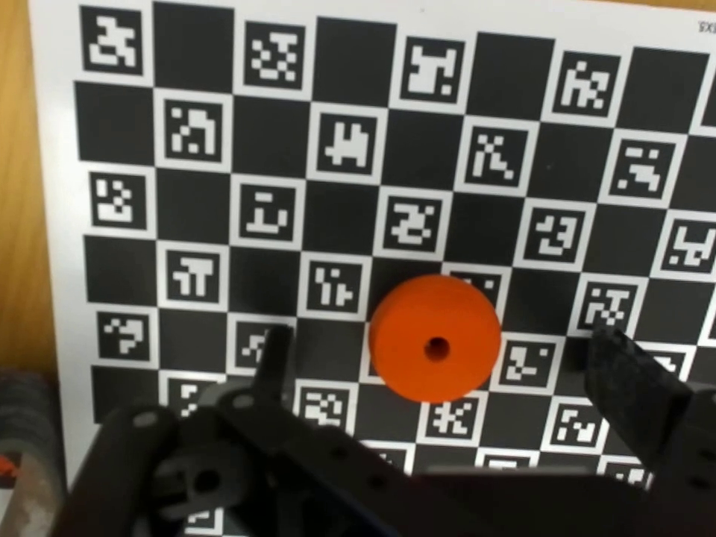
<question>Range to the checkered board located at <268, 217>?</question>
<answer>148mm.</answer>
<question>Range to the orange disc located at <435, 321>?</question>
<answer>149mm.</answer>
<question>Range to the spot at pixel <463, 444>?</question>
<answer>174mm.</answer>
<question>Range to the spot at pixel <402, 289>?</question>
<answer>150mm.</answer>
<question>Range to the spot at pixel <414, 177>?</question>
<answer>147mm.</answer>
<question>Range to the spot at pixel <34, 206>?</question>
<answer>151mm.</answer>
